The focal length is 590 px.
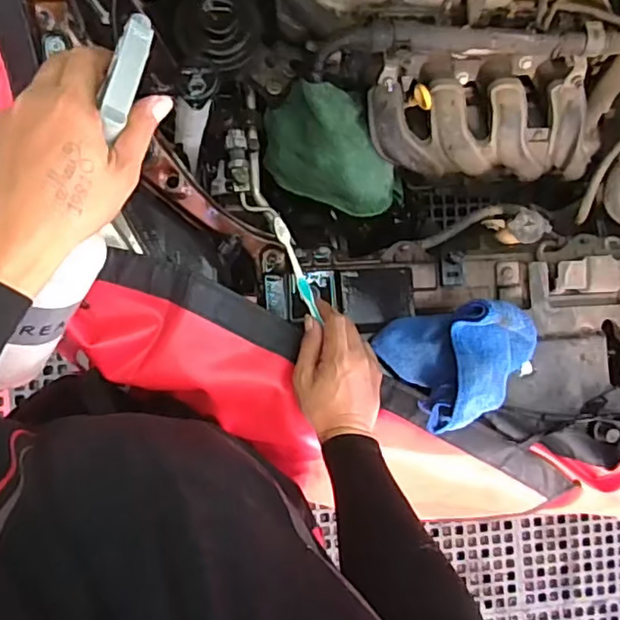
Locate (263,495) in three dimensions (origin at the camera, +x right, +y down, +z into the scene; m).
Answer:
(-0.036, 0.141, 0.449)

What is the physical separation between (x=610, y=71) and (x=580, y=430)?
0.455 m

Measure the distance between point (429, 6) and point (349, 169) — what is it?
8.80 inches

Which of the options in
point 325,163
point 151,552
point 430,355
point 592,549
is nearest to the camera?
point 151,552

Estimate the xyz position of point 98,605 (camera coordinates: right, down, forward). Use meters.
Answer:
(-0.100, 0.140, 0.279)

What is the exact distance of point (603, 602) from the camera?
4.687 feet

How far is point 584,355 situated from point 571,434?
0.105m

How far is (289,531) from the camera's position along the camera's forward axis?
0.425 meters

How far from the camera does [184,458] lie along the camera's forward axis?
42.5 centimetres

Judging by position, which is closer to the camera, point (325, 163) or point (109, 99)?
point (109, 99)

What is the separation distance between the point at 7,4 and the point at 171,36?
218 mm

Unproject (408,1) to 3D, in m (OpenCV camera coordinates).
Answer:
(0.122, -0.382, 0.728)

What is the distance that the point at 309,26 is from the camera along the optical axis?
27.36 inches

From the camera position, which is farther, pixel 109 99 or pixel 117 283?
pixel 117 283

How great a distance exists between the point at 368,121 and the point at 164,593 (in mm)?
603

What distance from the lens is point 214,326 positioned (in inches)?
24.47

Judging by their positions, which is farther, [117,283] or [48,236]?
[117,283]

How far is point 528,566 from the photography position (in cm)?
140.9

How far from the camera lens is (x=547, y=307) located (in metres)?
0.725

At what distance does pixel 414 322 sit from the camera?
0.679 meters

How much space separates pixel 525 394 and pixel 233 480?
0.426 meters

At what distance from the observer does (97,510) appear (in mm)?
345

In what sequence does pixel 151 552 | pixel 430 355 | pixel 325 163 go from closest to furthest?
1. pixel 151 552
2. pixel 430 355
3. pixel 325 163
